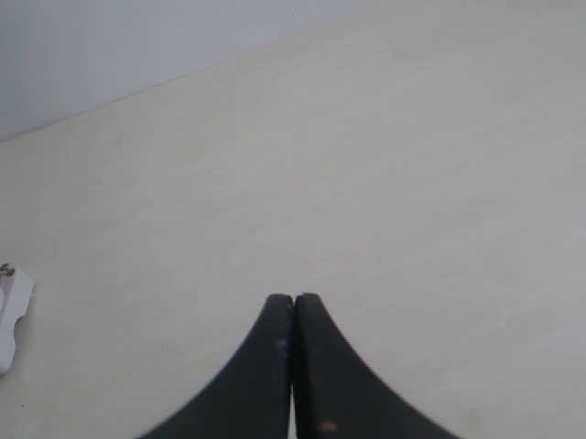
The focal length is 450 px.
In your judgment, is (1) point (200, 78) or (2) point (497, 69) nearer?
(2) point (497, 69)

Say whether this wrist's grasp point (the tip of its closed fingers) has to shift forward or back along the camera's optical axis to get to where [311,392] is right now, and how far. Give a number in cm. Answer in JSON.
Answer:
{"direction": "back", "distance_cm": 4.6}

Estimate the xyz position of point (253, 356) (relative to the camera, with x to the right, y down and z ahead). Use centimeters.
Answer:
(-0.7, 2.9, 8.5)

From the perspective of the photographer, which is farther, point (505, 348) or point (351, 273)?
point (351, 273)

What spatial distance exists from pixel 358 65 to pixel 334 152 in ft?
0.462

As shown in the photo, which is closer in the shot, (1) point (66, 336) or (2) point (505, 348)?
(2) point (505, 348)

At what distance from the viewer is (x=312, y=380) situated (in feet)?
0.254

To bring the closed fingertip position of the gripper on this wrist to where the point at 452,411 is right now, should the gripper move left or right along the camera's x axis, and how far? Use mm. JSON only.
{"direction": "right", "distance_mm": 89}

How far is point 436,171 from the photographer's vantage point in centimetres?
37.5

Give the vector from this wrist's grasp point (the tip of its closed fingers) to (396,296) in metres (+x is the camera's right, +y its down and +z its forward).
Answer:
(0.069, 0.031, 0.187)

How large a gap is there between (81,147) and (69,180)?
5.1 cm

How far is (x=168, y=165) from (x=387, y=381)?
0.958ft

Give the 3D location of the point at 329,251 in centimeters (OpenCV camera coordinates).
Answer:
(2.8, 3.8, 34.2)

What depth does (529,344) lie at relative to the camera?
10.64 inches

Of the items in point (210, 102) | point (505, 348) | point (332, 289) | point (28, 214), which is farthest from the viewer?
point (210, 102)

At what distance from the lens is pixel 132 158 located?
1.545 ft

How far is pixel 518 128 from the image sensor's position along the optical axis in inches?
15.31

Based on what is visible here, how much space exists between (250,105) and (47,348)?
0.297 metres

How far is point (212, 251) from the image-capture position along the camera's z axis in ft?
1.200

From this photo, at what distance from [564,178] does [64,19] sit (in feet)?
1.590

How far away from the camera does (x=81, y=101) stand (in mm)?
535

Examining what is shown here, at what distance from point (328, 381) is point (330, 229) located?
28.1 centimetres

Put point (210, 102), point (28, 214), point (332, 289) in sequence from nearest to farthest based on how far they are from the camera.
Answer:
1. point (332, 289)
2. point (28, 214)
3. point (210, 102)

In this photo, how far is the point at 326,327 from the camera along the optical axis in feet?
0.316

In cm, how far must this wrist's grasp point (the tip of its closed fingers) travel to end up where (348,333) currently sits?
18.8

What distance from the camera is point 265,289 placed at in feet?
1.089

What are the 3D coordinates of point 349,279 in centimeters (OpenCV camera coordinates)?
(4.1, 5.6, 32.3)
